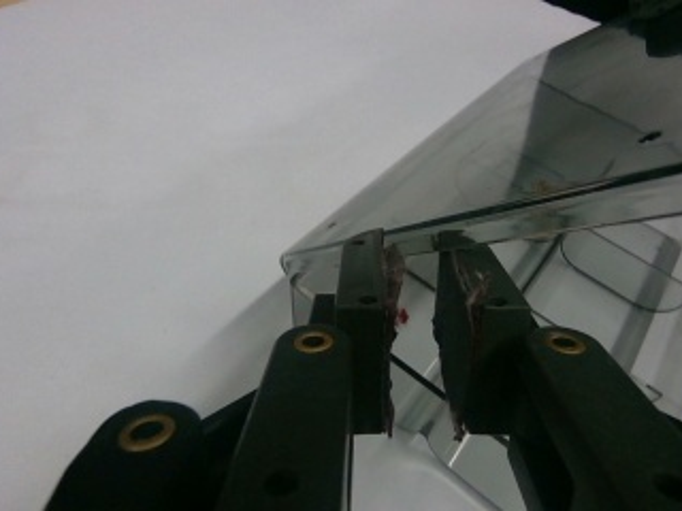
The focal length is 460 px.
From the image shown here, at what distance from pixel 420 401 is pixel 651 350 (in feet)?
0.349

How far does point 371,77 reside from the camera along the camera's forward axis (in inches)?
12.03

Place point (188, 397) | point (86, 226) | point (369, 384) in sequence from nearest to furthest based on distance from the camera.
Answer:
point (369, 384) → point (188, 397) → point (86, 226)

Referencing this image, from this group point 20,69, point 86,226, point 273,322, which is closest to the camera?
point 273,322

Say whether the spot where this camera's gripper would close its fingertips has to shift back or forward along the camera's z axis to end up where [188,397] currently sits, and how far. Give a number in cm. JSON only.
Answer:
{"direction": "forward", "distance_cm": 5.8}

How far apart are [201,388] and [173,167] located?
0.396 feet

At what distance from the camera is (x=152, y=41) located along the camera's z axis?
31.0 centimetres

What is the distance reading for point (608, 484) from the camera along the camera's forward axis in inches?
1.87

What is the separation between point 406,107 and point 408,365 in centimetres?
17.4

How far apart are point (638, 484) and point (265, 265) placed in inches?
6.84

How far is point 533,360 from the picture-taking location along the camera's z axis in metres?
0.068

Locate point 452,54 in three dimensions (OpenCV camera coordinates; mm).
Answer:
(83, -148, 334)

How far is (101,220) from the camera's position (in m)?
0.216

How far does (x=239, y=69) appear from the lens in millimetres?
298

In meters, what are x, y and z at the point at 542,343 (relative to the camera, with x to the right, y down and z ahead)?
(0.031, 0.014, 0.070)

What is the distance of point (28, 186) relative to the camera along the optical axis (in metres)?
0.225

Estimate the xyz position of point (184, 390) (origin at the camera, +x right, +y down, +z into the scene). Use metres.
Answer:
(-0.056, 0.049, 0.170)

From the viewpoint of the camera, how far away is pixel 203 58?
11.91 inches

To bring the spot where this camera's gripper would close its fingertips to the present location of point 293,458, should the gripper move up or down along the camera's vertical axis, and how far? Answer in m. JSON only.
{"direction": "down", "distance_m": 0.016}

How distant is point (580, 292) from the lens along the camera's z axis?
0.680 ft

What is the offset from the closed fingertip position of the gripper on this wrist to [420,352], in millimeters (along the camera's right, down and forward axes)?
(15, 32, 72)

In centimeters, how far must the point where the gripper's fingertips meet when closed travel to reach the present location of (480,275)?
2.6

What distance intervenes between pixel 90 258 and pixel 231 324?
0.070m

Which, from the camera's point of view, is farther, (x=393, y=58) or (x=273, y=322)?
(x=393, y=58)

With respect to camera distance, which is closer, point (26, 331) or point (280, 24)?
point (26, 331)

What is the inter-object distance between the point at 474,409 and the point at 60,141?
0.824ft

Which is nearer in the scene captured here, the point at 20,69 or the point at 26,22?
the point at 20,69
